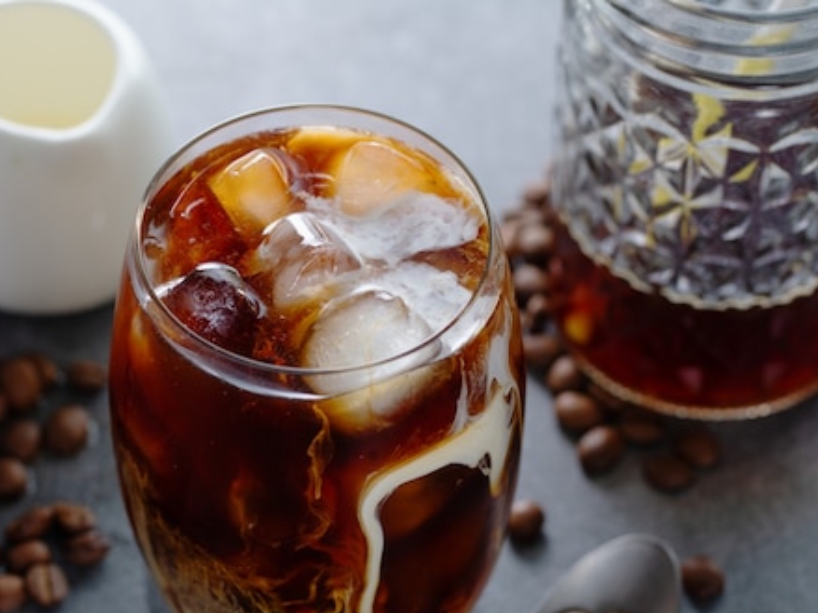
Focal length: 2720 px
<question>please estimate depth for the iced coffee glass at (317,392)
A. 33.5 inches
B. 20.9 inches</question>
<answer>B.</answer>
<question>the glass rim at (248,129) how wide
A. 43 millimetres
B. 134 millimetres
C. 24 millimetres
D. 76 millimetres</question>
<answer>D.</answer>
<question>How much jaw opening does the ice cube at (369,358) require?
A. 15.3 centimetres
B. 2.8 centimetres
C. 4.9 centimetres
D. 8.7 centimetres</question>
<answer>B.</answer>
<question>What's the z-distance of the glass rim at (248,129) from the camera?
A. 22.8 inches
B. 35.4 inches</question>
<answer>A.</answer>
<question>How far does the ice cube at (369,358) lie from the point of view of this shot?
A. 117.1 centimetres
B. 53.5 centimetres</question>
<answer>B.</answer>
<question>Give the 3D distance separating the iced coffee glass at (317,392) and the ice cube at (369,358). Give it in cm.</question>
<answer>1.3 centimetres.</answer>
